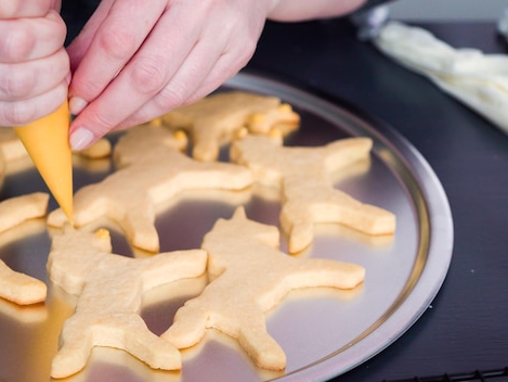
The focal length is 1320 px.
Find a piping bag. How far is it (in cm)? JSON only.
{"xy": [52, 154], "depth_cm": 69.7}
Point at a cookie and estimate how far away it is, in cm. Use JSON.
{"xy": [147, 182], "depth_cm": 75.9}
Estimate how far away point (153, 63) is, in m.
0.679
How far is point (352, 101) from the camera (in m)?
0.878
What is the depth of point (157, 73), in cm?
68.2
